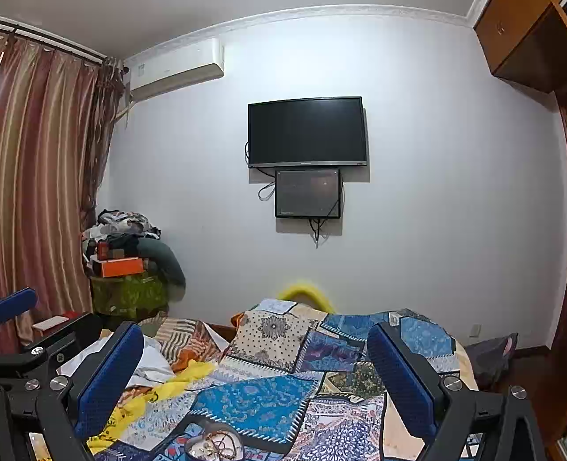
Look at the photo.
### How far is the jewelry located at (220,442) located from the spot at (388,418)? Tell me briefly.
30.8 cm or so.

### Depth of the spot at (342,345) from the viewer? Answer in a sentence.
I'd say 84.8 cm.

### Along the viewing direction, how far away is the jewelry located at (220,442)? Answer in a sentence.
The jewelry located at (220,442) sits about 34.9 cm away.

